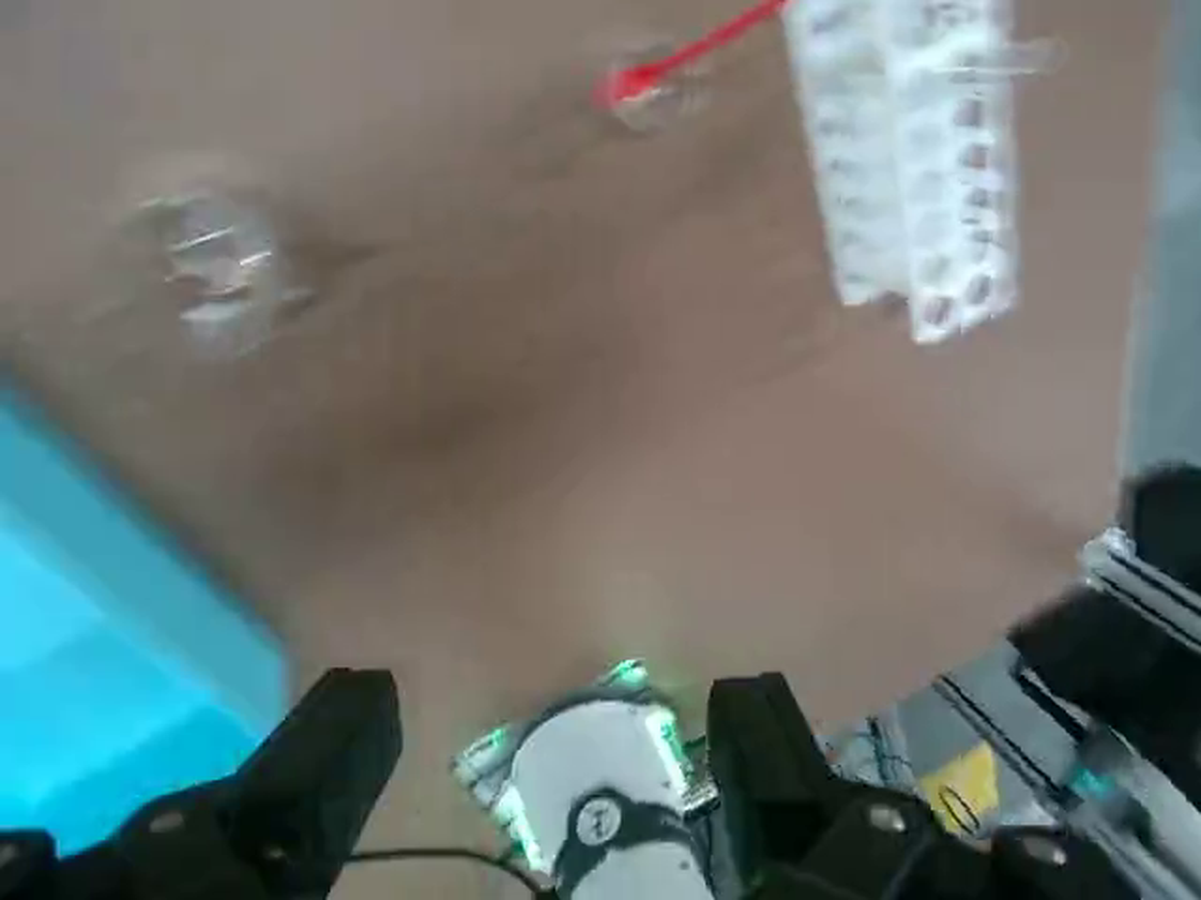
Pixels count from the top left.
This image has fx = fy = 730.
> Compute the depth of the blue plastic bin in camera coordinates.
~20.6in
